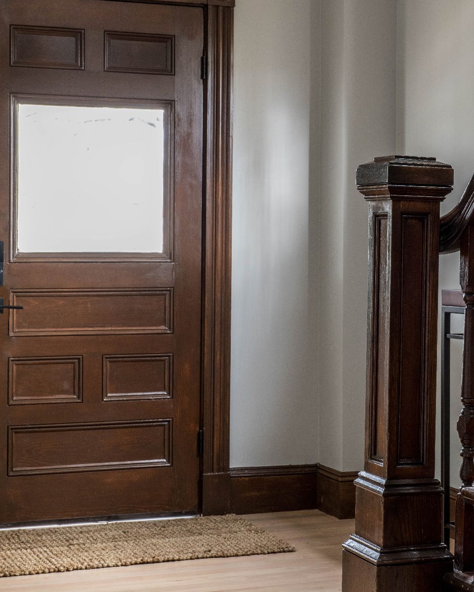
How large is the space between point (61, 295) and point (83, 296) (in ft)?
0.30

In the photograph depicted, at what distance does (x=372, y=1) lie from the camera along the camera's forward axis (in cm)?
498

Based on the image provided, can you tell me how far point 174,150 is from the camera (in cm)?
491

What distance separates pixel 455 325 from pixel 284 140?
1232mm

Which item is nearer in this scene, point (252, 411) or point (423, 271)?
point (423, 271)

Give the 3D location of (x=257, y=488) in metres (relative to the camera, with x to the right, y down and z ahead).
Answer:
(0.09, 0.84, 5.07)

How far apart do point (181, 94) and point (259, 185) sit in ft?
1.69

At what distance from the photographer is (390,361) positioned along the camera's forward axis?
8.30 ft

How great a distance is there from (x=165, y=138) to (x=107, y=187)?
0.33m

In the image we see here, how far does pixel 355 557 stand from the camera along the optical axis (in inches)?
102

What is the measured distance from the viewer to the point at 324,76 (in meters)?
5.10

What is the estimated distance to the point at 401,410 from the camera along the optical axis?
8.34ft

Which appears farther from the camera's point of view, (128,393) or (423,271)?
(128,393)

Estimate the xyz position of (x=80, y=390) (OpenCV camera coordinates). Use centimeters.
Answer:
(-65, 39, 483)

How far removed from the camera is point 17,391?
4745 mm

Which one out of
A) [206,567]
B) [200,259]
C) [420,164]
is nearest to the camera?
[420,164]

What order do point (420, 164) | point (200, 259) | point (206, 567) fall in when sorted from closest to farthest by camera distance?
point (420, 164) → point (206, 567) → point (200, 259)

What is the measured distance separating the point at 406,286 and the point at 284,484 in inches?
107

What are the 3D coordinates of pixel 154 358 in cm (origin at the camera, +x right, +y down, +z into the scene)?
(-35, 27, 494)

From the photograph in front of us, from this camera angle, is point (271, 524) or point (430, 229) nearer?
point (430, 229)

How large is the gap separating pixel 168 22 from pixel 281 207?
3.04ft

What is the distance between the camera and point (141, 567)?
13.7 ft

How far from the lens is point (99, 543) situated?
449 cm
